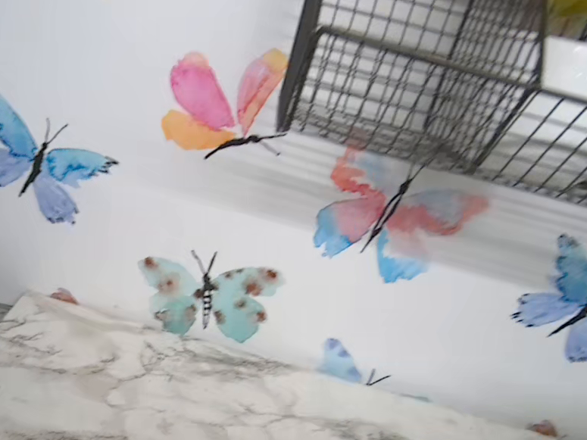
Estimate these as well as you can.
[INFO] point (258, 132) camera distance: 474 millimetres
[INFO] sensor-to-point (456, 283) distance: 536 millimetres
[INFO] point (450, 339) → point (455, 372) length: 39 millimetres
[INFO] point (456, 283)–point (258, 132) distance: 238 millimetres
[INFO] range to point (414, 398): 567 millimetres
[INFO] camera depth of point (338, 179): 498 millimetres
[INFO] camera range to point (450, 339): 554 millimetres
